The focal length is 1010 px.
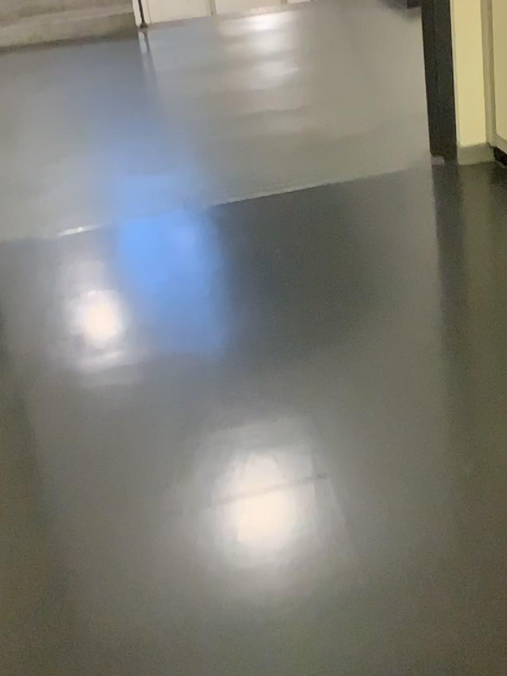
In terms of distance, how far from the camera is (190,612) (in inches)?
83.0

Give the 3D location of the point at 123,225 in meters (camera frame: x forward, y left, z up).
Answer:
(4.01, 0.51, 0.44)

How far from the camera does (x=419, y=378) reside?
2.73m

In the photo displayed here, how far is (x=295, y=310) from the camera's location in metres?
3.18

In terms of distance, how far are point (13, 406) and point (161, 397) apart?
0.42 meters

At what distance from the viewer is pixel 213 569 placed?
86.9 inches

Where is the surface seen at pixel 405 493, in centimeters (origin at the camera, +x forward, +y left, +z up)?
(232, -34, -35)

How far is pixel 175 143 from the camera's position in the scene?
192 inches

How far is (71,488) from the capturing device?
8.33ft

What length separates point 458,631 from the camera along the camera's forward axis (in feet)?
6.38

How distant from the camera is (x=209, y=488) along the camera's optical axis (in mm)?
2453

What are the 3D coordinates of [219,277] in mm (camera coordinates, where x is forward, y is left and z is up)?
(3469, 117, 206)

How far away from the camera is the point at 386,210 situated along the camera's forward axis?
3.80m

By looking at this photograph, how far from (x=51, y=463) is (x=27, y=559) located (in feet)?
1.16
